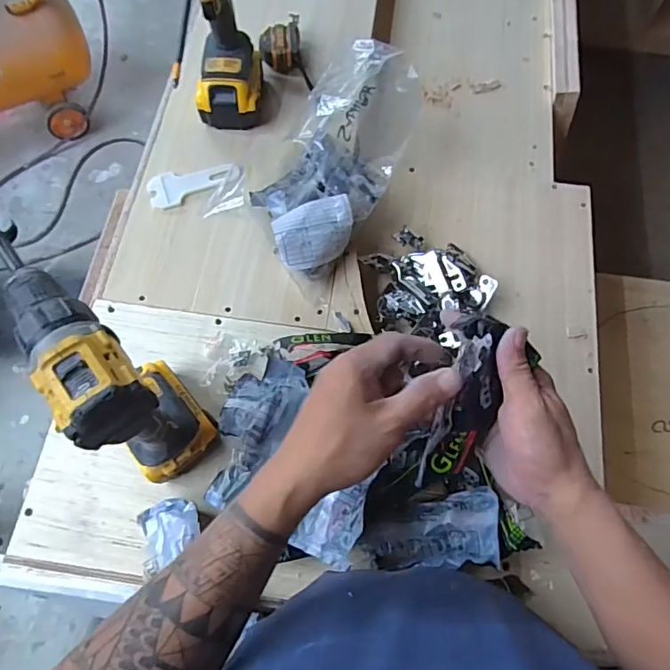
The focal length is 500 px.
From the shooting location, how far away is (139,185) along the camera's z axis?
0.68 meters

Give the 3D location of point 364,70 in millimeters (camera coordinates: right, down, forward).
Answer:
(40, -351, 669)

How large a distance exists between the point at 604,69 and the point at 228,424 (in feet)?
5.38

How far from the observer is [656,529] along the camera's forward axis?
52.1 centimetres

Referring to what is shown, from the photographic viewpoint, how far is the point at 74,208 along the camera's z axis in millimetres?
1690

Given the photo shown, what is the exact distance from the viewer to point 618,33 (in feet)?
6.19

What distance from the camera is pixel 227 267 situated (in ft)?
2.08

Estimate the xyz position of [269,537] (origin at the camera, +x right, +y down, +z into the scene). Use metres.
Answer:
(-0.042, 0.130, 0.324)

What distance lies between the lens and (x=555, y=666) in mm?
289

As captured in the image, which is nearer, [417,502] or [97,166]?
[417,502]

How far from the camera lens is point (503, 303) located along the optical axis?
679mm

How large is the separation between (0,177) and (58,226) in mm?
383

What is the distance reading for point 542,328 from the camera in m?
0.66

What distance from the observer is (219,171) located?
67.9 cm

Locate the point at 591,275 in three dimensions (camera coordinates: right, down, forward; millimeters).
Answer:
(344, -79, 676)

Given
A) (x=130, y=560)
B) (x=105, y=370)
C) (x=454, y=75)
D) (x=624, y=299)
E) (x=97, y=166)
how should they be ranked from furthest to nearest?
(x=97, y=166), (x=624, y=299), (x=454, y=75), (x=130, y=560), (x=105, y=370)

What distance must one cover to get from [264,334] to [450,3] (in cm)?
70.5

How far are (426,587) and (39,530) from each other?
0.40 metres

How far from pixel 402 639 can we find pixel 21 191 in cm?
193.0

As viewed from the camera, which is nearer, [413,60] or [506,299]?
[506,299]

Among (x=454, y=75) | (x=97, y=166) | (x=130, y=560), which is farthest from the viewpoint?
(x=97, y=166)

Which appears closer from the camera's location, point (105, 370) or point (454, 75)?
point (105, 370)

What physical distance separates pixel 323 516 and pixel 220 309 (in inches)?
10.97
